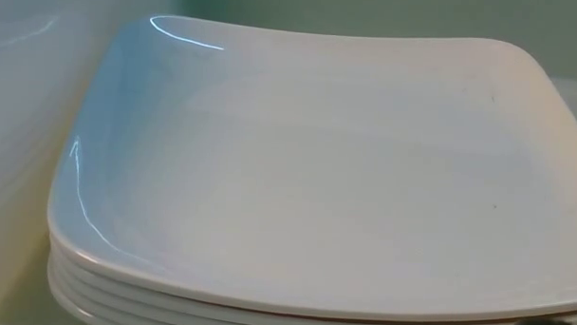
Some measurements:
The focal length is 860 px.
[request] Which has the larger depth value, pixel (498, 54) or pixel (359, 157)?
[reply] Pixel (498, 54).
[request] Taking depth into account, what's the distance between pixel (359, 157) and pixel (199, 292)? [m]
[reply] About 0.128 m.
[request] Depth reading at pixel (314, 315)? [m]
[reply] About 0.291 m.
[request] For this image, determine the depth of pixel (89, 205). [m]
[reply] About 0.340 m.
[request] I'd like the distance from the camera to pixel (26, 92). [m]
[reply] About 0.362 m.
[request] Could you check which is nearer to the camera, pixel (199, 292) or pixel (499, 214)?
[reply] Pixel (199, 292).
